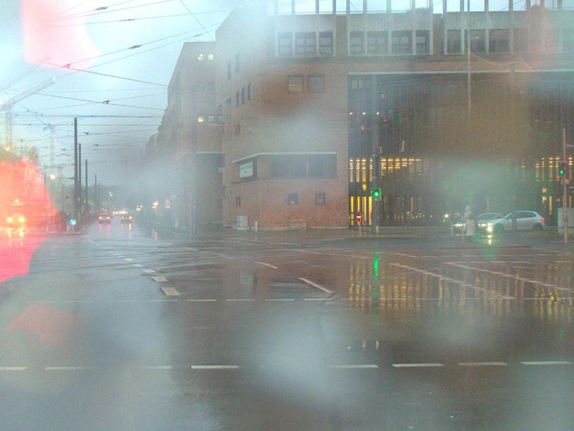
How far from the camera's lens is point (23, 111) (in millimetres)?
10837

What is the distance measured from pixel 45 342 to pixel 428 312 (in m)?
35.3

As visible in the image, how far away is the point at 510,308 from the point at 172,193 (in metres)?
44.6

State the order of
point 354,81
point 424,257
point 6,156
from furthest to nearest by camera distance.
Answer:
point 354,81 → point 424,257 → point 6,156

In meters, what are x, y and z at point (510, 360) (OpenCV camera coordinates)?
(2.33, 1.44, 7.97)

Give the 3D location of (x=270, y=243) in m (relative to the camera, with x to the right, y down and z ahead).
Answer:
(-1.44, 2.32, 66.32)

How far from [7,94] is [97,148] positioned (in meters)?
46.9

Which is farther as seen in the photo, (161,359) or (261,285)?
(261,285)

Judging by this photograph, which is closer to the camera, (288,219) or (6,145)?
(6,145)

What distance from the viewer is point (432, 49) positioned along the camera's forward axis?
66181mm

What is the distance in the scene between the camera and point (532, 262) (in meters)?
41.1

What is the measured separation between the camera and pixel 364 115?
65.6 m

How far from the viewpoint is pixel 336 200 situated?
66.2 metres

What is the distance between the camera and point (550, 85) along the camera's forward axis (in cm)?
6330

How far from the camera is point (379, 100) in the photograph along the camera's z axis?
65.4 meters

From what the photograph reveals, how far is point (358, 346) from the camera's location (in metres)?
8.90

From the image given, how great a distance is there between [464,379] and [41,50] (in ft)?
115

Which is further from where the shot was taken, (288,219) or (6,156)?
(288,219)

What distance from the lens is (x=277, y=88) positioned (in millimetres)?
66259

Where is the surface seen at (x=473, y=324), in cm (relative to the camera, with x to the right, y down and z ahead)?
(1022, 568, 4183)

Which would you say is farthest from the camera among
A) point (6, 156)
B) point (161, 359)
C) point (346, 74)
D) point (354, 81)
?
point (354, 81)

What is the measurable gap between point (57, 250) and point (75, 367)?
166ft

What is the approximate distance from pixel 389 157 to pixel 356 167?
10.2 feet
